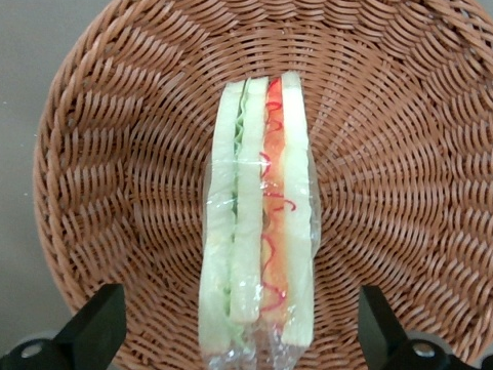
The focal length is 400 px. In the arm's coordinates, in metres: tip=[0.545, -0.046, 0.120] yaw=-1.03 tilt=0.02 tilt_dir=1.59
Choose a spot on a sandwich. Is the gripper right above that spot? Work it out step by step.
Sandwich: at (256, 210)
Where the gripper would land: (245, 288)
Offset right in the picture ≈ 0.004 m
Offset up in the picture ≈ 0.027 m
Picture right, in the arm's axes = (cos(yaw), sin(yaw)) = (cos(-1.03), sin(-1.03)) = (0.515, -0.857)
Picture up, in the arm's axes = (-sin(yaw), cos(yaw)) = (0.857, 0.515)
Move = offset right * picture right + offset up * picture up = 0.004 * (0.515, -0.857) + 0.027 * (0.857, 0.515) = (0.025, 0.010) m
Target = tip + move = (0.545, -0.046) + (0.025, 0.010) = (0.570, -0.036) m
Length of the move = sqrt(0.025^2 + 0.010^2) = 0.027 m
Lined up (within 0.02 m)? 0.027 >= 0.02, so no
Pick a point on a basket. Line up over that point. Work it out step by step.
Basket: at (425, 170)
Where the gripper would land: (245, 288)
Offset right in the picture ≈ 0.111 m
Offset up in the picture ≈ 0.031 m
Picture right, in the arm's axes = (cos(yaw), sin(yaw)) = (cos(-1.03), sin(-1.03)) = (0.515, -0.857)
Picture up, in the arm's axes = (-sin(yaw), cos(yaw)) = (0.857, 0.515)
Move = offset right * picture right + offset up * picture up = 0.111 * (0.515, -0.857) + 0.031 * (0.857, 0.515) = (0.084, -0.079) m
Target = tip + move = (0.545, -0.046) + (0.084, -0.079) = (0.629, -0.125) m
Length of the move = sqrt(0.084^2 + (-0.079)^2) = 0.115 m
Lined up before moving (within 0.02 m)? 0.115 >= 0.02, so no
